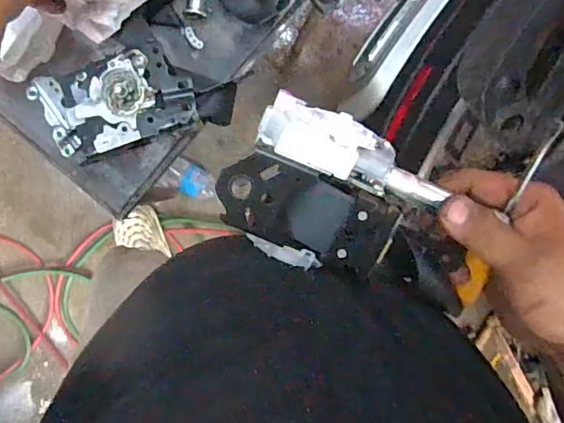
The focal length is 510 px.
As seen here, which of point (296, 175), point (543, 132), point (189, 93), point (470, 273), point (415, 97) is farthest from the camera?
point (415, 97)

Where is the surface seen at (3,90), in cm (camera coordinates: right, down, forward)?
(-27.9, -12.1, 47.7)

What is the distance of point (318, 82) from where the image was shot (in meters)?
1.38

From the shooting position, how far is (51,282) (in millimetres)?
1333

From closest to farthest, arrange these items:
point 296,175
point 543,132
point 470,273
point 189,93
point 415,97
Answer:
point 296,175, point 470,273, point 189,93, point 543,132, point 415,97

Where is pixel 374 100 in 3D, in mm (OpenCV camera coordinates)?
(189, -236, 1118)

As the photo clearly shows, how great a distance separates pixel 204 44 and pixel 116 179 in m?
0.17

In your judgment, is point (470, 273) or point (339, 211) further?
point (470, 273)

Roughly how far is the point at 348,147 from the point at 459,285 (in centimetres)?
14.5

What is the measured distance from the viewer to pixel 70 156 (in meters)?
0.50

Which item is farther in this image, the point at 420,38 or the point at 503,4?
the point at 420,38

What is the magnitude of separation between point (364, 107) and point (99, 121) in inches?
31.03

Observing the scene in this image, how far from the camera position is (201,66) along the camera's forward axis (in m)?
0.51

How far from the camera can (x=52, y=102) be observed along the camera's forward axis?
1.591ft

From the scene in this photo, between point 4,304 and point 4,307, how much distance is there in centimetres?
1.1

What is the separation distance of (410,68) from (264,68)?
43.3cm

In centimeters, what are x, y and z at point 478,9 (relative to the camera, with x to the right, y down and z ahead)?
(34.1, -36.0, 95.6)

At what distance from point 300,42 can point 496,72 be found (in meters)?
0.55

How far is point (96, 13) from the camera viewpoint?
1.467 ft

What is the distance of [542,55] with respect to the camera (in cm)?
94.8

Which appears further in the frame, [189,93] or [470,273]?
[189,93]

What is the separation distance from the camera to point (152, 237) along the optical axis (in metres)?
1.31

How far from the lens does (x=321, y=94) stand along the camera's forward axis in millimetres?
1388
